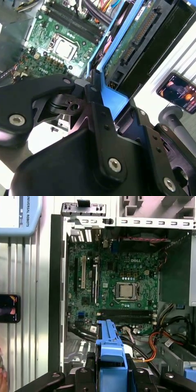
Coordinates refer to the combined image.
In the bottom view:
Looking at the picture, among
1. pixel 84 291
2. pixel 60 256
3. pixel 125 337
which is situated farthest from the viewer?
pixel 84 291

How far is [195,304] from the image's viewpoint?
11.76 inches

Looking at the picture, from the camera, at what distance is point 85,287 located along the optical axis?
436mm

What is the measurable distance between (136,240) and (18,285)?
1.126ft

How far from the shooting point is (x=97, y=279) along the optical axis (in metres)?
0.37

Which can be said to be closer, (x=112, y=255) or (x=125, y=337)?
(x=125, y=337)

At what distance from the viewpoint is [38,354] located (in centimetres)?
46.0

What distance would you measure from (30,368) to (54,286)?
12.32 inches

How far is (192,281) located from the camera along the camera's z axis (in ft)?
0.98

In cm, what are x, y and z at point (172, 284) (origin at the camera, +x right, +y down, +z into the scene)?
(17.3, -2.1, 37.2)

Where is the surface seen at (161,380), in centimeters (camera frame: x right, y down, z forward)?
(4.2, 5.7, 10.4)

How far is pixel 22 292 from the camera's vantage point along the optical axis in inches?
17.96

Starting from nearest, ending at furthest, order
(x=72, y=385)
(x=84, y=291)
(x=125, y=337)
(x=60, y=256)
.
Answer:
(x=72, y=385) → (x=60, y=256) → (x=125, y=337) → (x=84, y=291)

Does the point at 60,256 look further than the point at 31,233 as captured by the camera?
No

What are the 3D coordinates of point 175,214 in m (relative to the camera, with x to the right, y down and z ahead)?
(0.216, -0.223, 0.448)

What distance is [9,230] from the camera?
41.6cm

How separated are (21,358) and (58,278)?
0.32m

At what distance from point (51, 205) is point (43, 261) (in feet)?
0.52

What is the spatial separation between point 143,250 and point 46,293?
11.14 inches

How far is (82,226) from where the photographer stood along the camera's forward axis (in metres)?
0.32

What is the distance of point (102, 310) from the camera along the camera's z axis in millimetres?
430

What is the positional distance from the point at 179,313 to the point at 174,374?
1.277 ft

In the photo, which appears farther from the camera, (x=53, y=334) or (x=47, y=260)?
(x=47, y=260)
